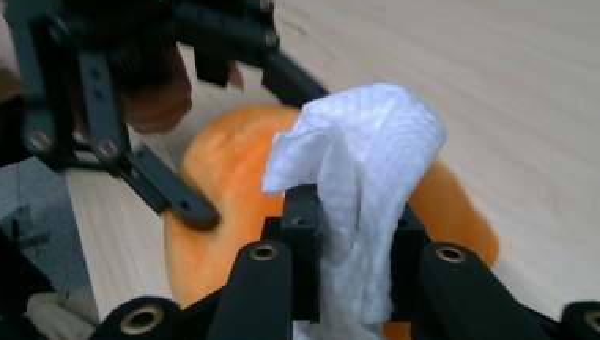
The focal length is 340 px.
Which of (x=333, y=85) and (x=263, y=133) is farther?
(x=333, y=85)

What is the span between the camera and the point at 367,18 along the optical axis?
349 mm

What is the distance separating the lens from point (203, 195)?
0.111 metres

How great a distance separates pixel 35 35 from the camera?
0.442 feet

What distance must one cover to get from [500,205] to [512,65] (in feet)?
0.440

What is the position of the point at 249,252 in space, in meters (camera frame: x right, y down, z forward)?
(-0.010, 0.017, 0.069)

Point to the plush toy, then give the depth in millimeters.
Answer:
(229, 164), 109 millimeters

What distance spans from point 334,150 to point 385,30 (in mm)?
287

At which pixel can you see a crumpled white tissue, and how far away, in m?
[364, 150], 0.086 m

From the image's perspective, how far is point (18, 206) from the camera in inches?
48.76

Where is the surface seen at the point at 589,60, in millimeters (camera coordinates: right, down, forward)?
(215, -81, 251)

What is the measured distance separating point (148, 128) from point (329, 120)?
0.152m

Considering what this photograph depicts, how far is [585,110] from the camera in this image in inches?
8.79

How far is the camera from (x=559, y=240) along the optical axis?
17.5cm

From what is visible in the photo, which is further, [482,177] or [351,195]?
[482,177]

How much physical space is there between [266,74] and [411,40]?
0.202 meters

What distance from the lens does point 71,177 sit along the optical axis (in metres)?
0.283

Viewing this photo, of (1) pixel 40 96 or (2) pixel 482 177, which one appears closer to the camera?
(1) pixel 40 96

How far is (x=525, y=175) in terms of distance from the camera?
202 mm
